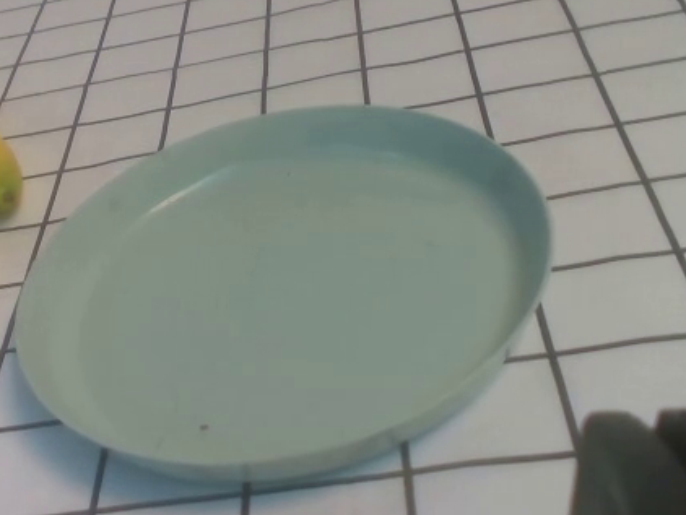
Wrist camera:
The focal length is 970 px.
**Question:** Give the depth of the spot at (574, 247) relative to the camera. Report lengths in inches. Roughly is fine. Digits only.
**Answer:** 13

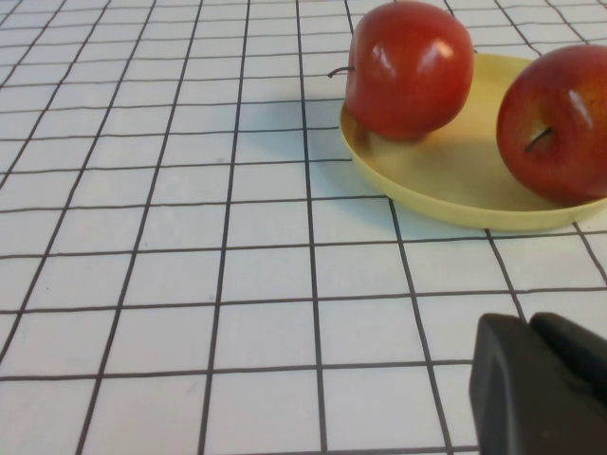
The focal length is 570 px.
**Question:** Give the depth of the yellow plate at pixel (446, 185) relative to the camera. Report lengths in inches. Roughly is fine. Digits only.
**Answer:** 14

